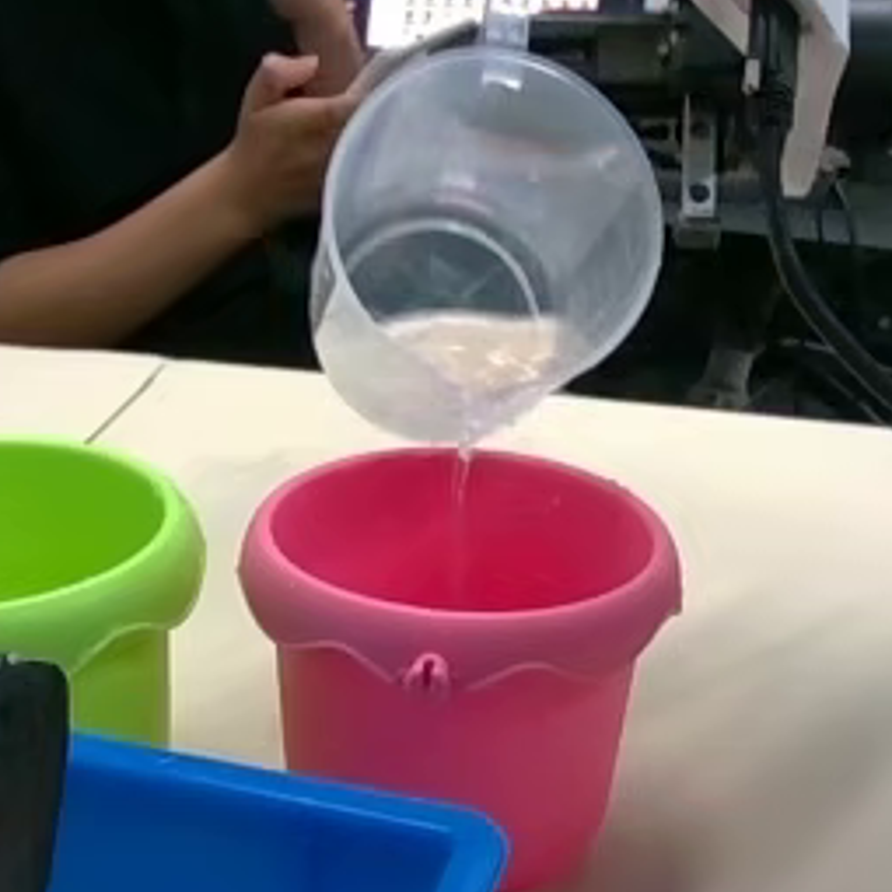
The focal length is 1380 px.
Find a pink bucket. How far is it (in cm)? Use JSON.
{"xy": [459, 648], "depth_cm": 31.5}
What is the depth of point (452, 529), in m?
0.404
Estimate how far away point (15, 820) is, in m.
0.088
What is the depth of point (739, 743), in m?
0.444
